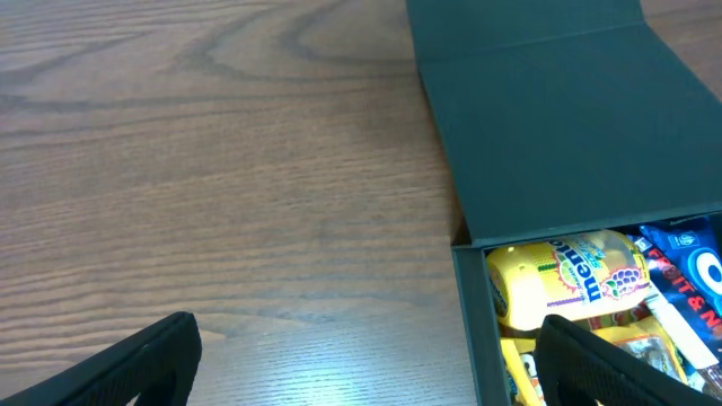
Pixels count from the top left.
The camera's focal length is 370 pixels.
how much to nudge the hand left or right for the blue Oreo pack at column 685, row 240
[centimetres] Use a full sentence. The lateral shift required before the jaws line up with the blue Oreo pack at column 685, row 240 is 22.6 cm to the right.
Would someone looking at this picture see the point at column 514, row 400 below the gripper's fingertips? Yes.
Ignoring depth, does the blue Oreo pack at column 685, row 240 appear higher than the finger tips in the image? Yes.
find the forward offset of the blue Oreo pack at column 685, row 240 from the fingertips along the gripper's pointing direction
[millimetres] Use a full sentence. The forward distance from the fingertips along the approach axis to the blue Oreo pack at column 685, row 240 is 147 mm.
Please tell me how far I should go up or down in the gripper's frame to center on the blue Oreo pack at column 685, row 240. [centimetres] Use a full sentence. The TCP, moving up or down in the end effector's frame to center on the blue Oreo pack at column 685, row 240, needs to go 6.3 cm down.
